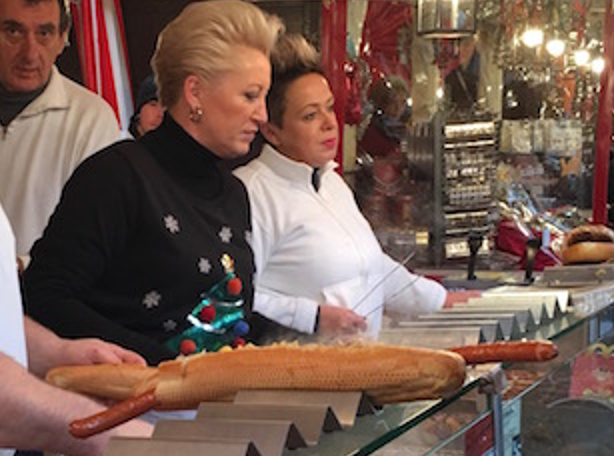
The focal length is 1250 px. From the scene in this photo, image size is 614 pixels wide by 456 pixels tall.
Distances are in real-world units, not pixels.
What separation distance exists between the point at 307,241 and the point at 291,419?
2.28 m

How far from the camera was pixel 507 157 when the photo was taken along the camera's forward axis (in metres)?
9.38

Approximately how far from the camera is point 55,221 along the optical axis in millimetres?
2983

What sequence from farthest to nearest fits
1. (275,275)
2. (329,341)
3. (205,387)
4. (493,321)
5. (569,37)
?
(569,37), (275,275), (493,321), (329,341), (205,387)

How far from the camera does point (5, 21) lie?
3.90m

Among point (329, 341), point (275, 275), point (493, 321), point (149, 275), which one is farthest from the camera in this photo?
point (275, 275)

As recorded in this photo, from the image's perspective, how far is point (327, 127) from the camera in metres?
3.92

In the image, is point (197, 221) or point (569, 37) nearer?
point (197, 221)

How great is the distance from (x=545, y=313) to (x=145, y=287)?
0.94 meters

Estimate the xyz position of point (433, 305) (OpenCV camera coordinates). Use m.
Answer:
(0.35, 0.22, 3.54)

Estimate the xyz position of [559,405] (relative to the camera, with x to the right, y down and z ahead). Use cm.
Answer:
(58, 41, 296)

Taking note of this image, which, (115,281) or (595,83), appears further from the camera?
(595,83)

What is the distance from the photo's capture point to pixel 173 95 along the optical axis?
3.21 m

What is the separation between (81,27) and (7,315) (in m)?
7.65

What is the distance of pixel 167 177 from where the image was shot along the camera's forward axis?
3.08 metres

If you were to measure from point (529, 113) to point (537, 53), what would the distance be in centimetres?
44

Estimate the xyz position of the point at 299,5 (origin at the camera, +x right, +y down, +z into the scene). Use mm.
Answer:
(-63, -1691, 9511)

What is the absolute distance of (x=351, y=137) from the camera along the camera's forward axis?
964cm

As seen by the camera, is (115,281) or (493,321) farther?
(115,281)

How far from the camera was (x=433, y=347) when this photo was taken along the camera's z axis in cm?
216

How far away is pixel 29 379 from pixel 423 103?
7.98 meters

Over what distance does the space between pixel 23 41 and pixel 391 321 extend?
177 cm

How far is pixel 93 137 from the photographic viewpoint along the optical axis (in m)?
4.09
